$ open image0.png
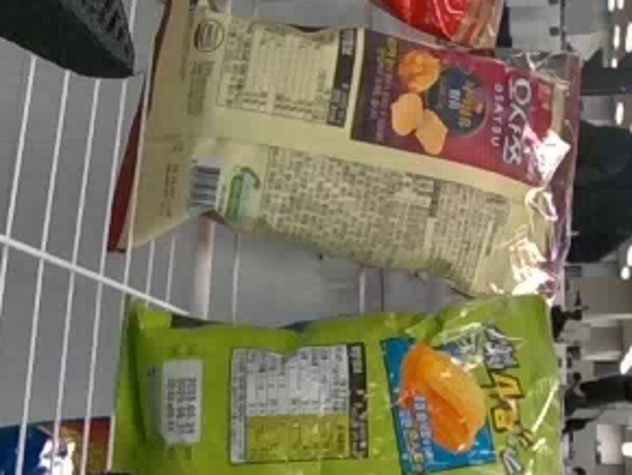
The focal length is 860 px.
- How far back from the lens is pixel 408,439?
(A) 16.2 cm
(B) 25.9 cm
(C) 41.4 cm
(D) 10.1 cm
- C
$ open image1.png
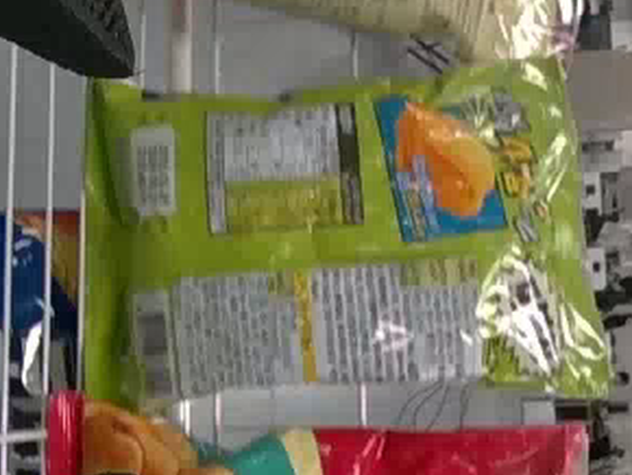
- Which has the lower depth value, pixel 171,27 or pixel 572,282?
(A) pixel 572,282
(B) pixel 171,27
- A
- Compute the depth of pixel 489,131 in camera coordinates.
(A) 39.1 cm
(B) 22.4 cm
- A
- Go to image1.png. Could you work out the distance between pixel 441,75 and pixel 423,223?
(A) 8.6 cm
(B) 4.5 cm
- A
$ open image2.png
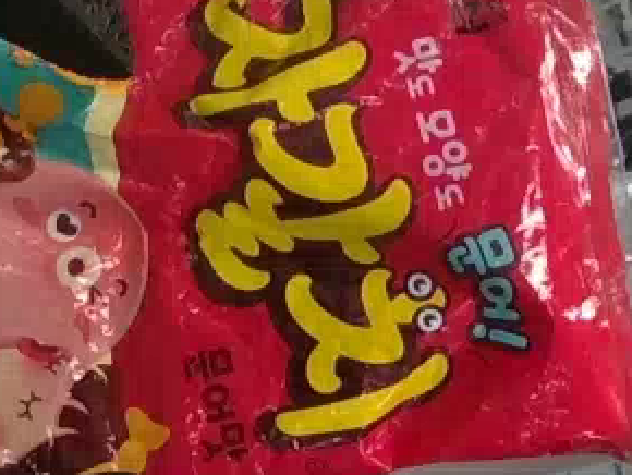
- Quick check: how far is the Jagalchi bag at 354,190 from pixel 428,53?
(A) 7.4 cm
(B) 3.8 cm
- B
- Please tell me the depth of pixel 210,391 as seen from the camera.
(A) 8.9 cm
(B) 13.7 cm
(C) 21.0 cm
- C
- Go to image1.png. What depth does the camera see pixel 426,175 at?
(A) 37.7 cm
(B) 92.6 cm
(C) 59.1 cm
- A
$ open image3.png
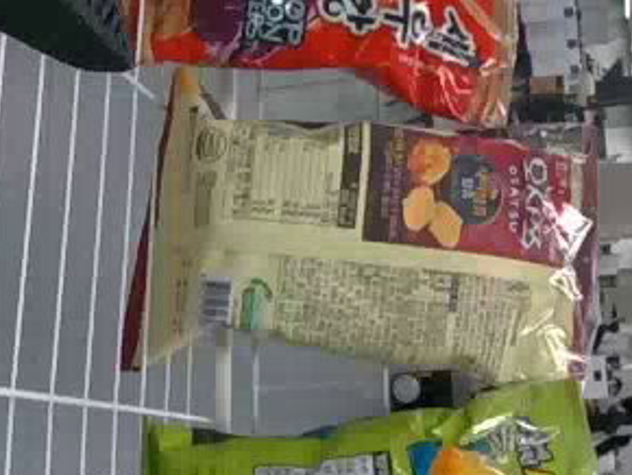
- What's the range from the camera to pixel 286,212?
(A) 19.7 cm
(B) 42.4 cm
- B
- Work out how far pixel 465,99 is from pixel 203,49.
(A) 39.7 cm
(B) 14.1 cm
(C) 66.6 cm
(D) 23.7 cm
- B
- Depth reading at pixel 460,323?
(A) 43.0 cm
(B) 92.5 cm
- A
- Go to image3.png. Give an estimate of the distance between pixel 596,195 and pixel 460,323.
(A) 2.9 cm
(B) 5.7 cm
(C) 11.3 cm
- C
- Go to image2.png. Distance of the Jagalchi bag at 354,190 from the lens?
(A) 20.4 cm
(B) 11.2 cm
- A
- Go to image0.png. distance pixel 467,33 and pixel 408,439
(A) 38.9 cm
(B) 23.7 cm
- B
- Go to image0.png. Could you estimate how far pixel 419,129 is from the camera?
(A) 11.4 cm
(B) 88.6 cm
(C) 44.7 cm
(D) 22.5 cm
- C
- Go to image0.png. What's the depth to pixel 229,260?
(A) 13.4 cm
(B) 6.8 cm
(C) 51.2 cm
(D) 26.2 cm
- C
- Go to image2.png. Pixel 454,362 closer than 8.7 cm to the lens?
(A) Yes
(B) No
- B
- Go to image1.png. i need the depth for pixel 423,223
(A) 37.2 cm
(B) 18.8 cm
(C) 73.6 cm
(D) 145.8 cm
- A
